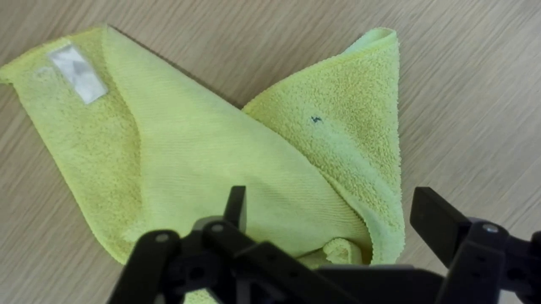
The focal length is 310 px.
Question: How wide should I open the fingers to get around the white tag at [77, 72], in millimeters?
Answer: I'd estimate 18 mm.

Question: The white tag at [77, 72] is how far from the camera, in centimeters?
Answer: I'd say 20.1 cm.

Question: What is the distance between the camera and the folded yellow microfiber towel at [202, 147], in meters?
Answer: The depth is 0.187 m.

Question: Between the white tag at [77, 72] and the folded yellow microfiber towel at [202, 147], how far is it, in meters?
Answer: Estimated: 0.098 m.

